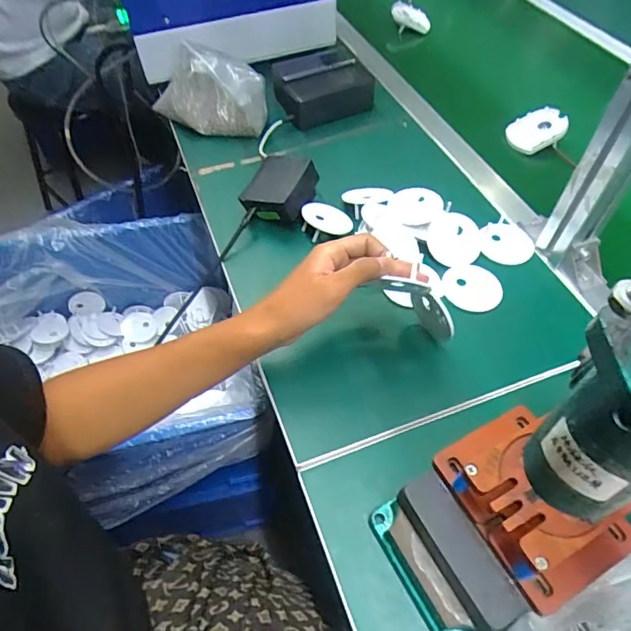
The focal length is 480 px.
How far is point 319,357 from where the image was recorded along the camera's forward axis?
1.613 ft

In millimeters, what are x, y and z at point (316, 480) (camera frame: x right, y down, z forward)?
(1, 139, 405)

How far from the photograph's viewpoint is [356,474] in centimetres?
40.9

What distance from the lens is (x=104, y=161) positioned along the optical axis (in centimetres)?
120.2

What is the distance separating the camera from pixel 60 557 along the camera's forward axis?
33.9cm

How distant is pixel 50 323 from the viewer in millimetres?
864

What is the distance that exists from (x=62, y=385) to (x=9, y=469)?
0.12m

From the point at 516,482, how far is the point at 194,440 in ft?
1.39

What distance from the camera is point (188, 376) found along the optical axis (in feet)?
1.39

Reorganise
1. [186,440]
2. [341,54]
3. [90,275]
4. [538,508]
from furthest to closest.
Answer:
1. [90,275]
2. [341,54]
3. [186,440]
4. [538,508]

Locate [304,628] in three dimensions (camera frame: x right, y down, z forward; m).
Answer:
(-0.011, 0.314, 0.480)

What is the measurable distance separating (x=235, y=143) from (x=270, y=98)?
7.9cm

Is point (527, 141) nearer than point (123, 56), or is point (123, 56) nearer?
point (527, 141)

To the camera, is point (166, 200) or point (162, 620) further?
point (166, 200)

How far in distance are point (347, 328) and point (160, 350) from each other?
0.611 feet

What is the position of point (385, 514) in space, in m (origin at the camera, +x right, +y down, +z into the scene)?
(0.055, 0.156, 0.377)

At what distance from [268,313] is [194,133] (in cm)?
37.0

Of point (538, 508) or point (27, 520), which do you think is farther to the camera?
point (27, 520)

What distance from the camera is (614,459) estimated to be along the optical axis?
176 millimetres

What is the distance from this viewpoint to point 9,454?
11.82 inches

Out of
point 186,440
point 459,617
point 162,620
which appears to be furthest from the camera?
point 186,440

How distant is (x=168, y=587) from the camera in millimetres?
470

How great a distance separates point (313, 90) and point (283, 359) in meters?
0.38
